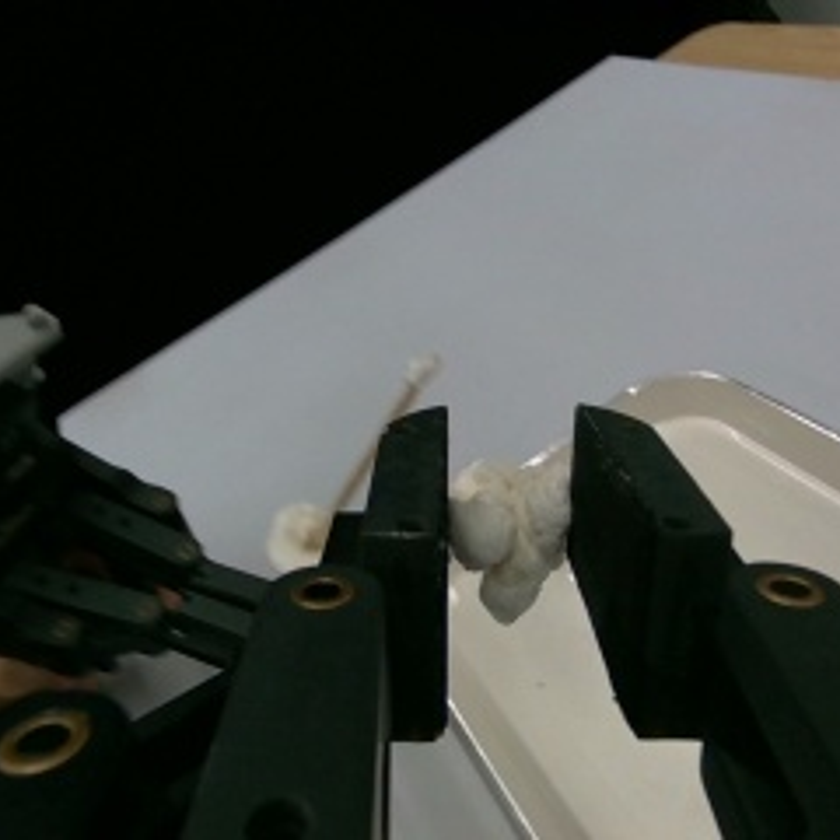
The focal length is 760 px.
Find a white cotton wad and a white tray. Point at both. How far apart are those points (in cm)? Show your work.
White cotton wad: at (505, 498), depth ≈ 10.1 cm
White tray: at (827, 509), depth ≈ 24.4 cm
Offset across the image ≈ 11.6 cm
Depth offset = 24.4 - 10.1 = 14.3 cm
Distance = sqrt(offset across the image^2 + depth offset^2) = sqrt(11.6^2 + 14.3^2) = 18.4 cm
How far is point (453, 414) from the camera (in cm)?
36.4
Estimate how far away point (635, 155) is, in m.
0.474
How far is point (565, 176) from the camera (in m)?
0.492
